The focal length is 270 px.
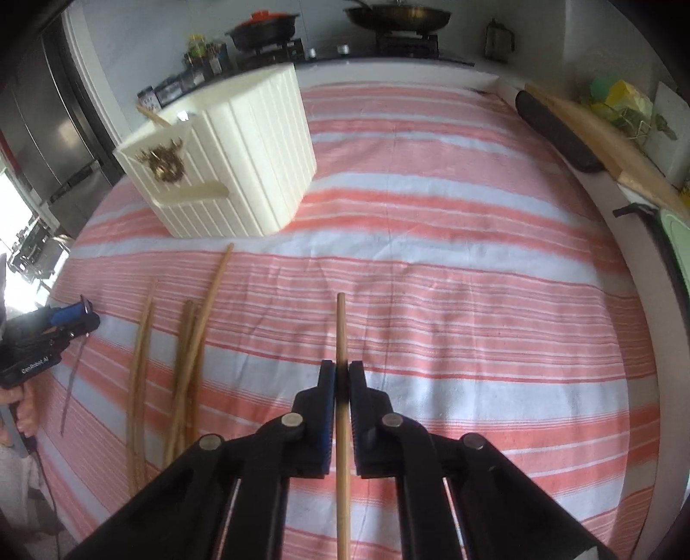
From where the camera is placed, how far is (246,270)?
0.667 ft

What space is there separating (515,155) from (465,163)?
97 mm

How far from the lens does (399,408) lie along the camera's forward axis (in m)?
0.139

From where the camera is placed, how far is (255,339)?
0.173 metres

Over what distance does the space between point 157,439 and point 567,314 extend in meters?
0.322

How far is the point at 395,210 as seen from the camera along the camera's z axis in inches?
8.43

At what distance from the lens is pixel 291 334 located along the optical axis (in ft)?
0.567

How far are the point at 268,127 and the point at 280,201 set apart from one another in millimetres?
64

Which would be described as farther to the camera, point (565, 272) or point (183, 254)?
point (183, 254)

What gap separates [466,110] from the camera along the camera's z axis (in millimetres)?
329

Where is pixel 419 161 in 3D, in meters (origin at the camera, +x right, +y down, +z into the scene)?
(0.084, -0.144, 0.246)

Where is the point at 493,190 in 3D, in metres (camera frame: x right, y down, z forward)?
(0.153, -0.107, 0.217)

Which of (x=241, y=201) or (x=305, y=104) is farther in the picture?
(x=305, y=104)

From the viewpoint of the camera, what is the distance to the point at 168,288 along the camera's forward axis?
20.8 cm

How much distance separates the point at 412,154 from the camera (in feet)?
0.831

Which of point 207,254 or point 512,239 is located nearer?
point 512,239

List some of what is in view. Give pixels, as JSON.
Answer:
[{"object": "single wooden chopstick", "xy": [342, 327]}]

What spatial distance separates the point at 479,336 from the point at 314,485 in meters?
0.136
